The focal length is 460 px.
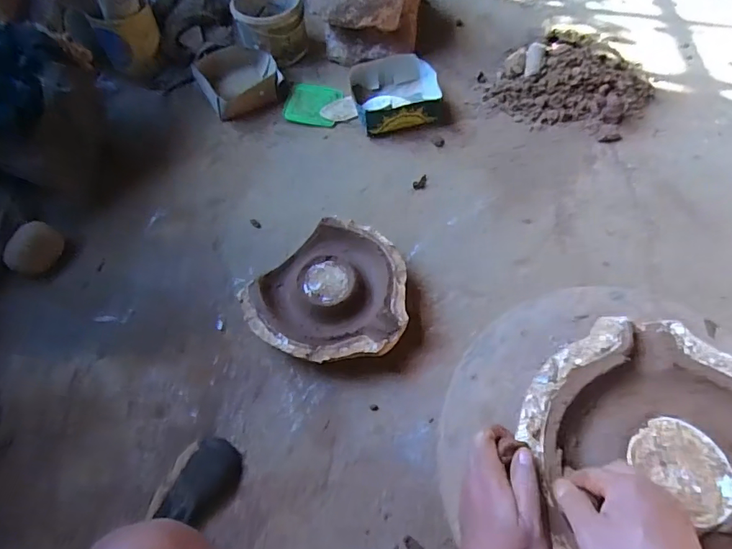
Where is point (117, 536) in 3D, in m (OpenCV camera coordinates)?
(-0.185, 0.195, 0.347)

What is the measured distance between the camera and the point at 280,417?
79.8 centimetres

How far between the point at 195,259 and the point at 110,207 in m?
0.265

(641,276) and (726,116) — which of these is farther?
(726,116)

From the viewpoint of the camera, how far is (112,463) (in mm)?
787

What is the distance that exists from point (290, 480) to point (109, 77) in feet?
3.505

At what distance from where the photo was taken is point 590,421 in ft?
1.604

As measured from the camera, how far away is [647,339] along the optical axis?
51.4cm

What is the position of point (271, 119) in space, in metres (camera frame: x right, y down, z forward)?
(-0.234, -0.384, 1.152)

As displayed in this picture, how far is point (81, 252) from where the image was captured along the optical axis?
0.989m

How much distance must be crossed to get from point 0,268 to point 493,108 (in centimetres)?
114.7

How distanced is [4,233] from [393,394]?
85.6 centimetres

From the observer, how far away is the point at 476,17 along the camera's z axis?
1341mm

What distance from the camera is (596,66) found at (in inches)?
43.62

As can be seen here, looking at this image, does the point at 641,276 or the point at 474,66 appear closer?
the point at 641,276

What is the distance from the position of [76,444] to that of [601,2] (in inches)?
66.03

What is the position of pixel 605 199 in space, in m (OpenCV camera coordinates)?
(0.508, -0.160, 0.988)

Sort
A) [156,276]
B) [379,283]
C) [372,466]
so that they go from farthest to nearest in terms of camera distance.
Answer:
1. [156,276]
2. [379,283]
3. [372,466]

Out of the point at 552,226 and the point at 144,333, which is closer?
the point at 144,333

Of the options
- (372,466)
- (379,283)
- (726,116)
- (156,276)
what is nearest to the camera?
(372,466)

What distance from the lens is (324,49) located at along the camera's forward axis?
1.254 metres

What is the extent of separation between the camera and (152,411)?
81.4 centimetres

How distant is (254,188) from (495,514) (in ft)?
2.746
